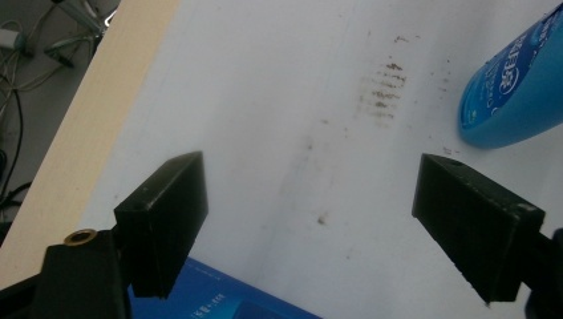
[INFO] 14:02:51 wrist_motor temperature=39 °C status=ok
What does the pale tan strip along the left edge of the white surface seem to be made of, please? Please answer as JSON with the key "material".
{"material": "wood"}
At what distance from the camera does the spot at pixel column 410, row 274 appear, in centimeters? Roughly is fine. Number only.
27
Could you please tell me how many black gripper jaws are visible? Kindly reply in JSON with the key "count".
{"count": 2}
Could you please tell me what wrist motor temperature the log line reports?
39 °C
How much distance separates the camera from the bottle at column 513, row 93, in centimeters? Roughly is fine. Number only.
21
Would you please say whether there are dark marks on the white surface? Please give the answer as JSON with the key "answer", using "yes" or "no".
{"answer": "yes"}
